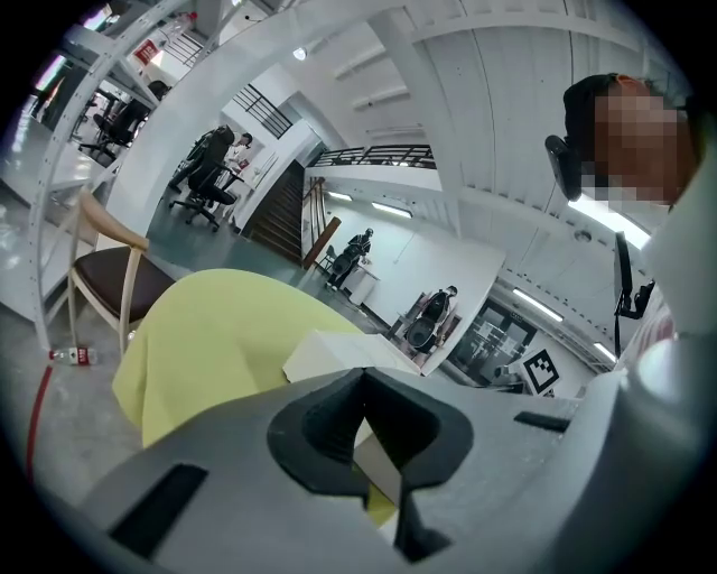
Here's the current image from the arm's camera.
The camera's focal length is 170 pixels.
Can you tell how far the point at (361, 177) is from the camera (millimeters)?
3447 millimeters
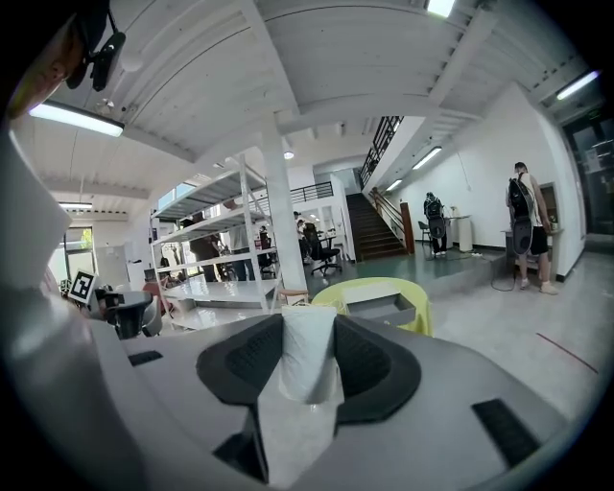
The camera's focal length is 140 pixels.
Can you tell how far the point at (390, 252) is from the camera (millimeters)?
3385 millimeters
